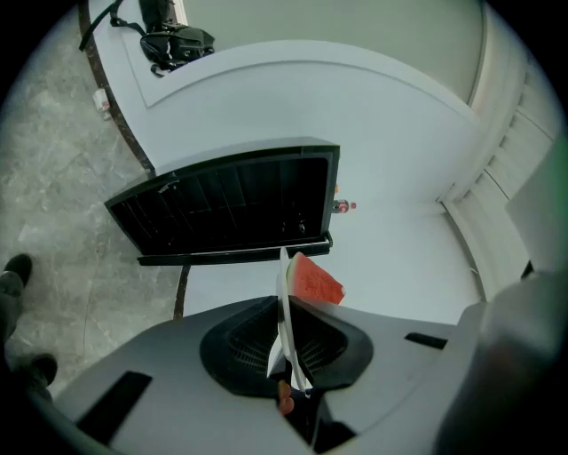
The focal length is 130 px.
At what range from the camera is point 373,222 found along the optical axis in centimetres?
93.2

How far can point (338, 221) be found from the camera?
96.8 cm

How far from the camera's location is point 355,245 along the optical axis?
0.863m

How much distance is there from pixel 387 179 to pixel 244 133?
3.066ft

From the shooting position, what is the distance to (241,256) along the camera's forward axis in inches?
21.50

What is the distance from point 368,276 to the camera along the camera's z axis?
74.9 centimetres

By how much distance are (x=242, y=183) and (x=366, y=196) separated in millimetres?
847

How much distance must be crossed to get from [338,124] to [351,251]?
29.76 inches

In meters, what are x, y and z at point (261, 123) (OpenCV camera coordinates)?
(-0.101, -0.481, 0.514)

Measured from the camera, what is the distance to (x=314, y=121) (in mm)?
518

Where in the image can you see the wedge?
[315, 281]

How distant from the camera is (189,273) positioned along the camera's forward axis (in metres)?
0.919

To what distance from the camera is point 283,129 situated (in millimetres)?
542

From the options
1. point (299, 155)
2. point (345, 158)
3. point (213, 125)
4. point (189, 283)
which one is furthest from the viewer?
point (189, 283)

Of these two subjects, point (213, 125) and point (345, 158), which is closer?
point (213, 125)

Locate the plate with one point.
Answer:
(287, 319)

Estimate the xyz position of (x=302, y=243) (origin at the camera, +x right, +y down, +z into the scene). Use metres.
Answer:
(0.077, 0.060, 0.554)

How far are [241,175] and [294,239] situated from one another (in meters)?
0.422

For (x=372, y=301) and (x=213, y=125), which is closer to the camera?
(x=213, y=125)
